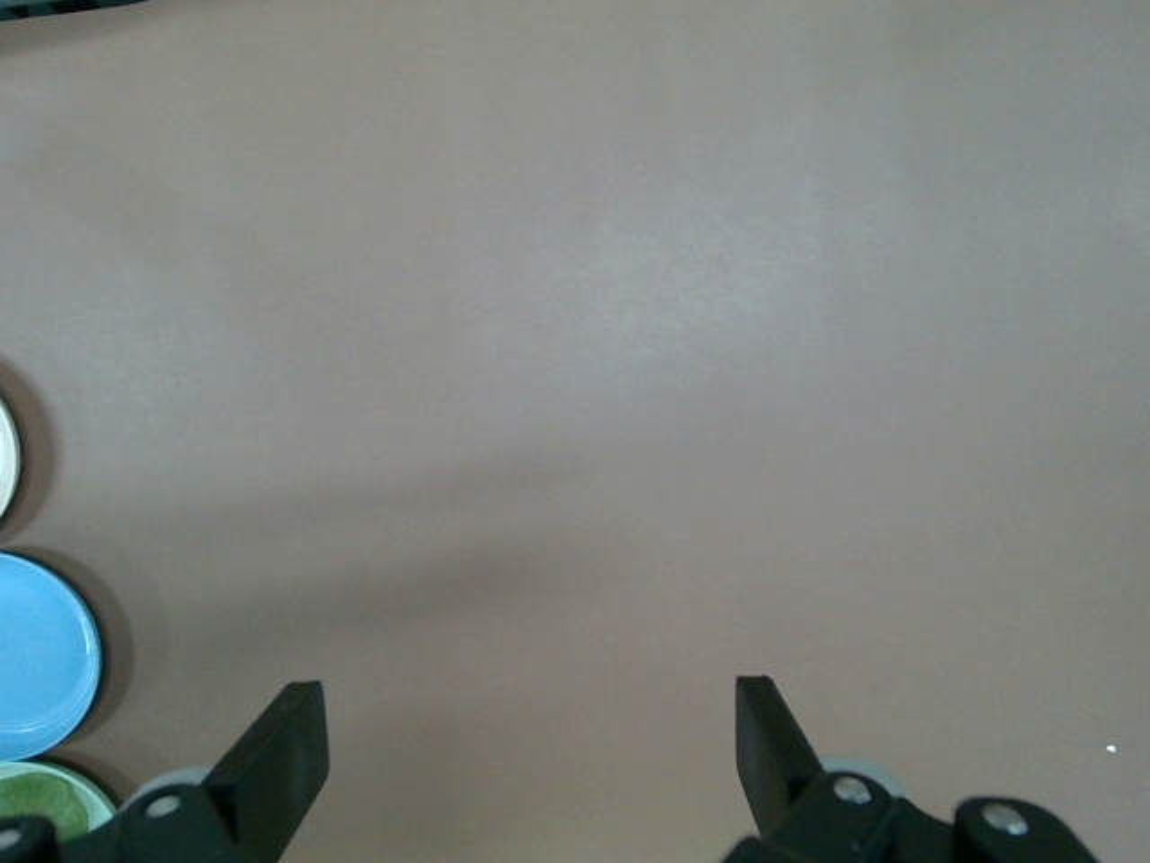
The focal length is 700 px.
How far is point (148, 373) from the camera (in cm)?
62.7
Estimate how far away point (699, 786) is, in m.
0.663
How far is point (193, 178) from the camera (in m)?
0.610
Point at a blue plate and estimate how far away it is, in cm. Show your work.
Location: (40, 657)
Edge pixels: (52, 572), (52, 748)
Apparent size = 748 - 572 = 176 px
Actual size ≈ 16.6 cm
Distance from the camera = focal length * actual size / apparent size = 700 * 16.6 / 176 = 66.0 cm
